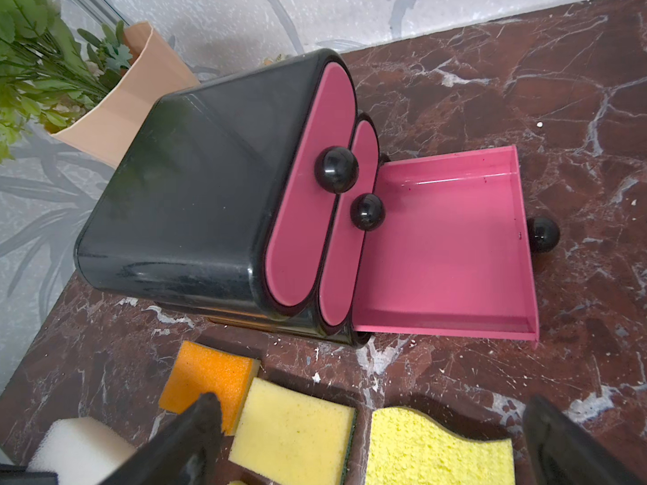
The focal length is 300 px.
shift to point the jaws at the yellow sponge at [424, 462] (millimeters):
right 42, down 160
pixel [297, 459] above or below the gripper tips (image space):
below
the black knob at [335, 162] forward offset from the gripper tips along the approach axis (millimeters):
138
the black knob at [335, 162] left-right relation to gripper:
left
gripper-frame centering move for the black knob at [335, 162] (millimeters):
left 24, up 38
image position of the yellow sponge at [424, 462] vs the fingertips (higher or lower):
lower
